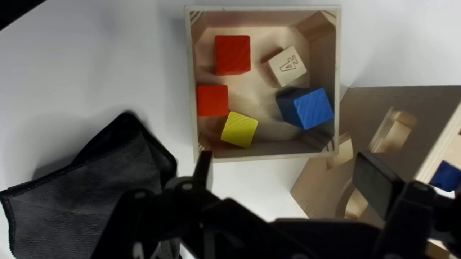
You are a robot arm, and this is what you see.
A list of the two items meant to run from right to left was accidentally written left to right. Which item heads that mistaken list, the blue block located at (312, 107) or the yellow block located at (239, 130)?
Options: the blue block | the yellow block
the yellow block
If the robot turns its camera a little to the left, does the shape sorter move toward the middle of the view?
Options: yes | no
no
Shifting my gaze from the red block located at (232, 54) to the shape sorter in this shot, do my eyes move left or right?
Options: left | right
right
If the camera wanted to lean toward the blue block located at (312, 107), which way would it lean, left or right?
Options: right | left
right
